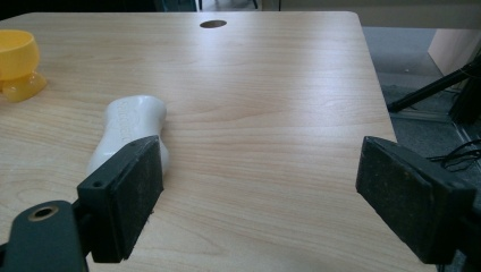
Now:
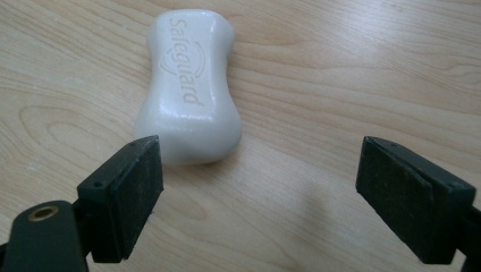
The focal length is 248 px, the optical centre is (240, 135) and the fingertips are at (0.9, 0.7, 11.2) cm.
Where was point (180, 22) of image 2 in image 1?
[124, 102]
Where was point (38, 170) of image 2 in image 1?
[0, 227]
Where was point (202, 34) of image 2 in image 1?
[138, 105]
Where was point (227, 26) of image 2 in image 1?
[158, 101]
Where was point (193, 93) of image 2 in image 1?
[129, 137]
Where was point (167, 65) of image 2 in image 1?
[112, 125]
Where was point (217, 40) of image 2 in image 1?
[149, 106]
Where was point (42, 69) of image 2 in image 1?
[20, 158]
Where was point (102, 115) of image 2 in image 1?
[65, 177]
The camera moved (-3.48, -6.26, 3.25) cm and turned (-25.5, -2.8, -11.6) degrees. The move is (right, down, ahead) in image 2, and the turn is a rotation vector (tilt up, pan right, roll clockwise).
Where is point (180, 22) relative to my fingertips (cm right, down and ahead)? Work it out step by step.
Match in image 1: (124, 102)
Lens distortion: small
Without the rotation = (124, 102) rotated by (25.5, 2.8, 11.6) degrees = (140, -52)
Disparity in y = -52 - 22 = -74 px
Pixels from centre = -52 - 135 = -187 px
Depth = (focal length × move down - pixels from centre × move ahead) / disparity = (248 × (-6.26) - (-187) × 3.25) / (-74) = (-1552.48 - (-607.75)) / (-74) = -944.73 / (-74) = 12.8 cm
Right of the camera = (x - centre x) × depth / focal length = (180 - 240) × 12.8 / 248 = -3.1 cm
Down from the camera = (y - centre y) × depth / focal length = (22 - 135) × 12.8 / 248 = -5.8 cm
Offset = (right, down, depth) - fingertips = (-3.1, -5.8, 12.8) - (0.9, 0.7, 11.2) = (-4.0, -6.5, 1.6) cm
Between the fingers? no
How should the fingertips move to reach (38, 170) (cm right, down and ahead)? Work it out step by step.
Match in image 1: (0, 227)
Lens distortion: small
Without the rotation = (0, 227) rotated by (25.5, 2.8, 11.6) degrees = (25, 67)
Disparity in y = 67 - 170 = -103 px
Pixels from centre = 67 - 135 = -68 px
Depth = (focal length × move down - pixels from centre × move ahead) / disparity = (248 × (-6.26) - (-68) × 3.25) / (-103) = (-1552.48 - (-221)) / (-103) = -1331.48 / (-103) = 12.9 cm
Right of the camera ≈ -10.7 cm
Down from the camera ≈ 1.8 cm
Offset = (right, down, depth) - fingertips = (-10.7, 1.8, 12.9) - (0.9, 0.7, 11.2) = (-11.6, 1.1, 1.7) cm
Between the fingers? no
